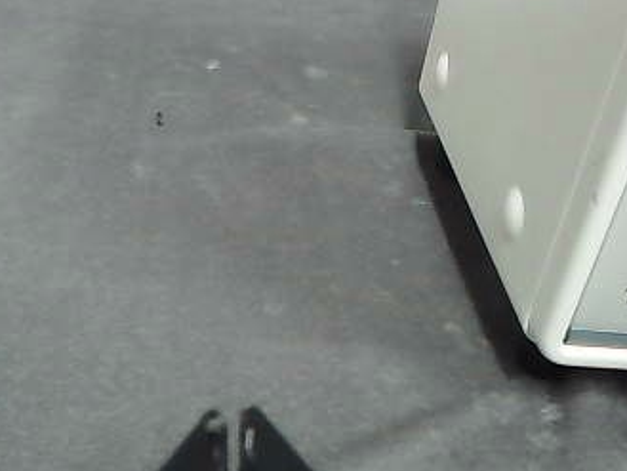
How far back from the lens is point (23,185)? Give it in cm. 37 centimeters.
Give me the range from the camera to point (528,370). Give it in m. 0.32 meters.
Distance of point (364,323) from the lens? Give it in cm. 33 centimeters.
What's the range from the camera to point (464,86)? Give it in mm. 372 millimeters.
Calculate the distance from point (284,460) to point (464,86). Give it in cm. 29 centimeters.
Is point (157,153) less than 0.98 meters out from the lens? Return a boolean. True
